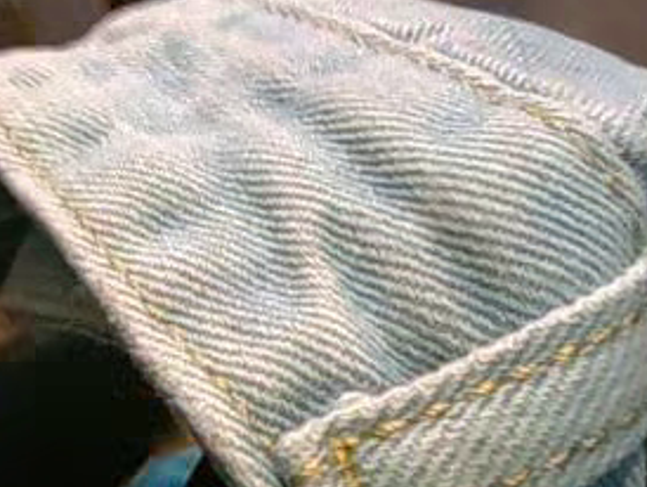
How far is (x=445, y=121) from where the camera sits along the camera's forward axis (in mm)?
79

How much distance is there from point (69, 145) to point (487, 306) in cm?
4.1

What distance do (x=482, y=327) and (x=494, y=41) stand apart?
3.5 centimetres

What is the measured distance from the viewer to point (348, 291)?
0.071m

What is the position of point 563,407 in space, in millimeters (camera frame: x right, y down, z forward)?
(17, 11, 68)

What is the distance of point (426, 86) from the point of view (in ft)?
0.280

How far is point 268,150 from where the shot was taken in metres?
0.081

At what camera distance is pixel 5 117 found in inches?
3.58

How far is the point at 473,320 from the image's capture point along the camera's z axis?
0.068m

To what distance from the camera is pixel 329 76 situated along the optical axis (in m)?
0.090

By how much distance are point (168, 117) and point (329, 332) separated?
0.032 m

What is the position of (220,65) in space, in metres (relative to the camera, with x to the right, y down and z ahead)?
(-0.010, -0.018, 0.097)

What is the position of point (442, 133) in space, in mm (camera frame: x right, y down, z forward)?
(10, -9, 78)

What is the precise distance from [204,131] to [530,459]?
0.040 meters

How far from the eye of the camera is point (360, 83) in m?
0.088

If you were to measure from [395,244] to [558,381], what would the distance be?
15 millimetres

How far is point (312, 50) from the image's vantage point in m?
0.097
